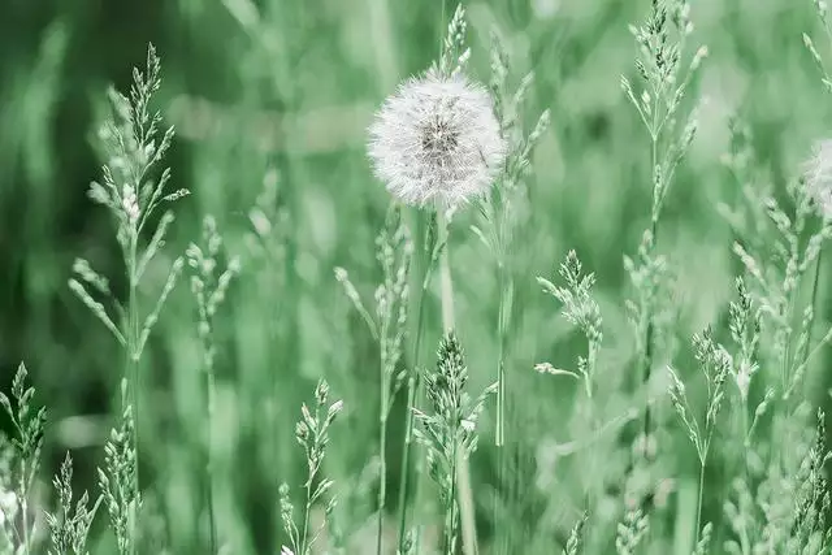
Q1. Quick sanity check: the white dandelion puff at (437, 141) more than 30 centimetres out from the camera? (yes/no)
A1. Yes

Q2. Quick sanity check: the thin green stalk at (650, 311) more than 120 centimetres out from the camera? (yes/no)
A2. No

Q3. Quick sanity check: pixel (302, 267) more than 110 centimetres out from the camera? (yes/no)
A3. No

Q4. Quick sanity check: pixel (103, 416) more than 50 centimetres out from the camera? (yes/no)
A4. Yes

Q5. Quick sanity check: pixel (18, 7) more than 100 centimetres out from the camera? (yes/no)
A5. No

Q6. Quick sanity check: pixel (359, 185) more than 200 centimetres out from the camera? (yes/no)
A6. No

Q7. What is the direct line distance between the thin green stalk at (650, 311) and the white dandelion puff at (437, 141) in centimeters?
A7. 8.9 centimetres

